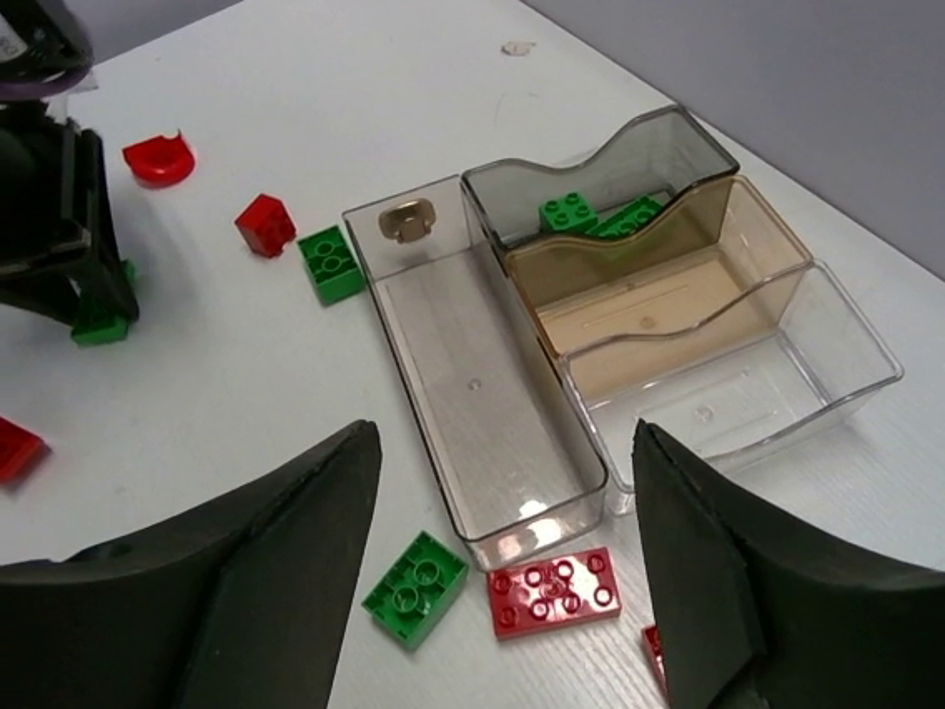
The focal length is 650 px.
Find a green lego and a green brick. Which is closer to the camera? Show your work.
Green lego: pixel (423, 581), depth ≈ 33.9 cm
Green brick: pixel (563, 215), depth ≈ 44.8 cm
Depths: 33.9 < 44.8
Closer to the camera: green lego
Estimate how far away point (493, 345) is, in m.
0.426
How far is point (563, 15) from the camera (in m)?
0.602
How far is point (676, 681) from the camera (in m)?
0.107
